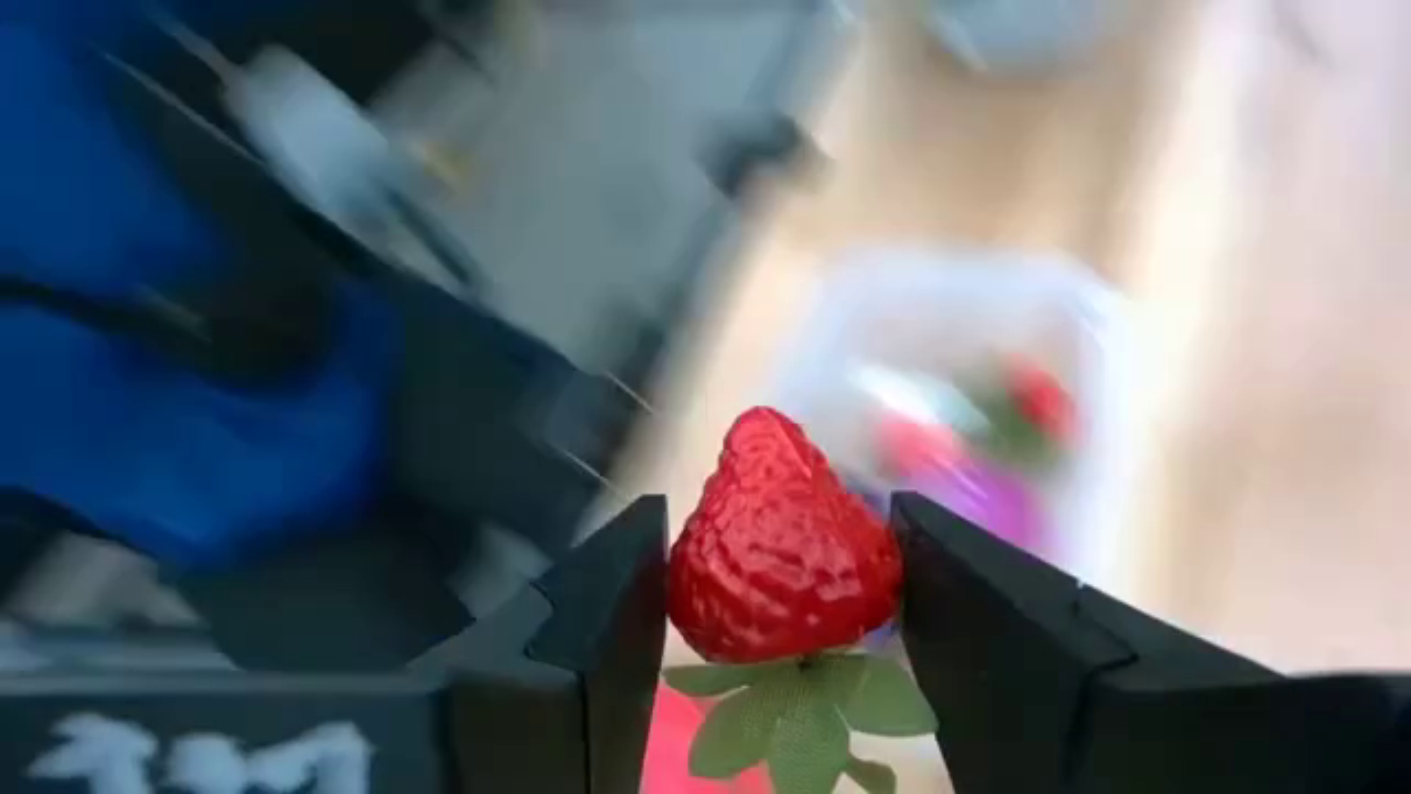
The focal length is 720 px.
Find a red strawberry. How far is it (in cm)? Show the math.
Pixel: (785, 559)
Opposite edges: (682, 632), (845, 490)
Span in the image = sqrt((845 - 682)**2 + (632 - 490)**2) = 216 px
Physical span ~ 3.0 cm
Distance = focal length * physical span / span in the image = 720 * 3.0 / 216 = 10.0 cm
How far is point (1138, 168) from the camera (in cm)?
32.8
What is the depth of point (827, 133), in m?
0.413
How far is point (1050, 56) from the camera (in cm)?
36.5
